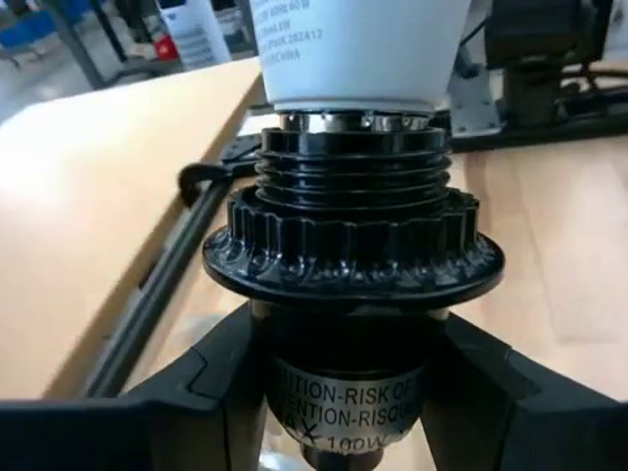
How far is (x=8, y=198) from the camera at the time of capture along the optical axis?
706 millimetres

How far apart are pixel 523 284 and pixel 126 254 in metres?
0.416

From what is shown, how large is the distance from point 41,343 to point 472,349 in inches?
18.20

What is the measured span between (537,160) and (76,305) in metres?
0.511

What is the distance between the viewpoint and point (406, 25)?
2.56 inches

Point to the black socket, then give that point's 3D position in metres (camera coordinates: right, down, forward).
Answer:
(351,249), at (0.006, 0.002, 0.067)

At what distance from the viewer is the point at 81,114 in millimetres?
946

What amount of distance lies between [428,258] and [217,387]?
1.52 inches

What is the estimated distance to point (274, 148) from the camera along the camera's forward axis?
7.6cm

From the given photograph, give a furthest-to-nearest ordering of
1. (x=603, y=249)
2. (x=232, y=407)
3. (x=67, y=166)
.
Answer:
(x=67, y=166) > (x=603, y=249) > (x=232, y=407)

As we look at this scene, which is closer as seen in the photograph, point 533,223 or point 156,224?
point 533,223

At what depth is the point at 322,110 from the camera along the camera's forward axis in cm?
7.1

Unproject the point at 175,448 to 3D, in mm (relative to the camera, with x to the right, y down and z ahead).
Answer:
(-13, 20, 40)

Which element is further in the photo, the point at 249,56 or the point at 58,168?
the point at 249,56

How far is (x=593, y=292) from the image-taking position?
0.318 metres

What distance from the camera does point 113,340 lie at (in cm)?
38.8

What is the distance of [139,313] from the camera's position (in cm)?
40.5

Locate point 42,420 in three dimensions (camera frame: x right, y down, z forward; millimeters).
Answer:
(-23, 16, 34)
